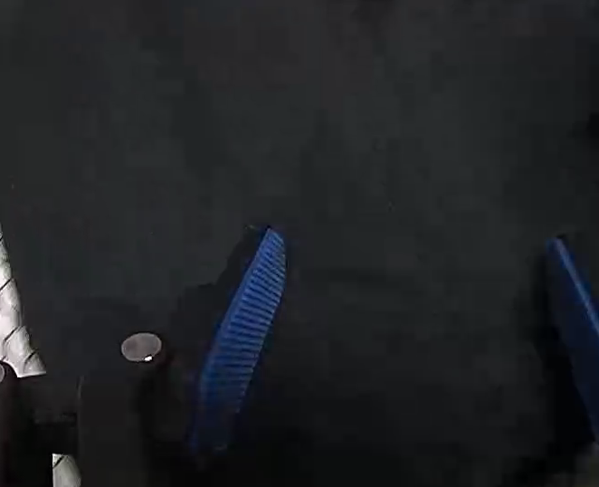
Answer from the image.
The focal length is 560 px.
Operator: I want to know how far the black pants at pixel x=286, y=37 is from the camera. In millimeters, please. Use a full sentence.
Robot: The camera sees the black pants at pixel x=286, y=37 at a depth of 146 mm.
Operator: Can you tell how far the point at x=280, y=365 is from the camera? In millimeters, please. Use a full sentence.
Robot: The camera sees the point at x=280, y=365 at a depth of 117 mm.
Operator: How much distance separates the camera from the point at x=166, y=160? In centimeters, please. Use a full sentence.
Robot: The estimated depth of the point at x=166, y=160 from the camera is 13.7 cm.
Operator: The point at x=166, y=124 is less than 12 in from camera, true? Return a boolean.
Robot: true
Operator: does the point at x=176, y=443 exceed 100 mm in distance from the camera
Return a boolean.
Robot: false
